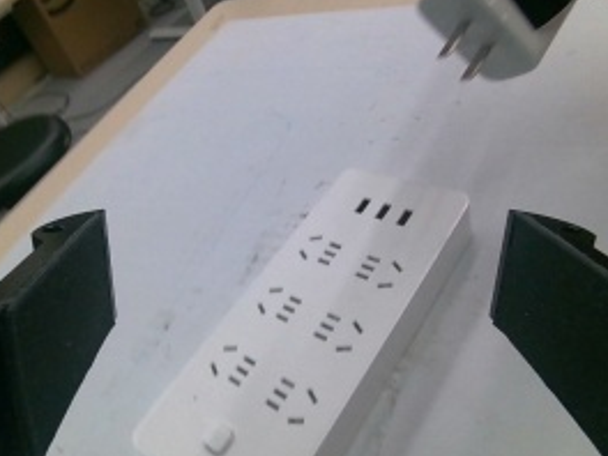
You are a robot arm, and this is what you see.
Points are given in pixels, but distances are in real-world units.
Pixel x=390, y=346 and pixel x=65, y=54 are 2.814 meters apart.
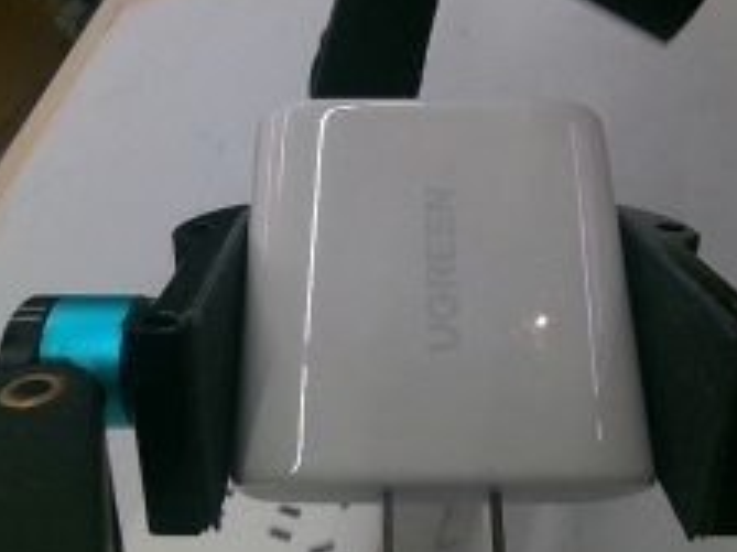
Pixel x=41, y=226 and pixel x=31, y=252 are 0.022 meters apart.
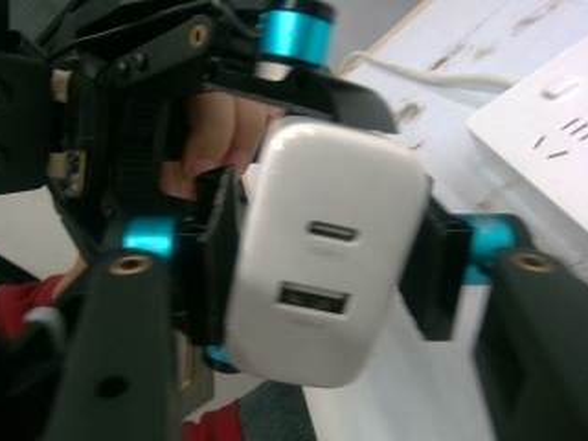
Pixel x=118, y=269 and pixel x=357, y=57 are 0.521 meters apart.
